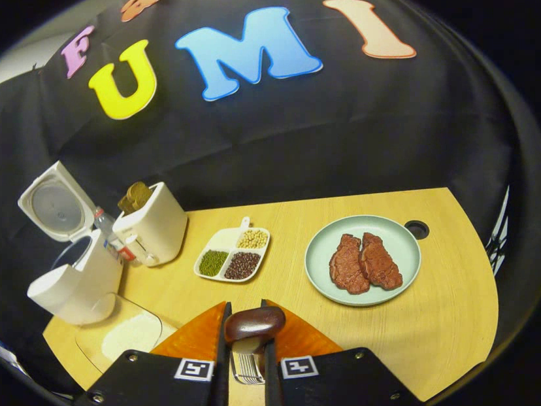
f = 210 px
The estimated depth of pixel 391,176 from the camera is 519 mm.
The distance between the camera and pixel 122,231 comes out to 393 mm.
Pixel 340,255 is at a depth of 330 mm.
In camera coordinates, pixel 74,252 has a depth of 375 mm.
Between pixel 221,355 and pixel 73,145, the object deeper in the scene is pixel 73,145.
Pixel 210,161 lies at roughly 619 mm from the camera.
Measured in 3D, the distance from pixel 221,355 to pixel 122,231 is 458 mm.
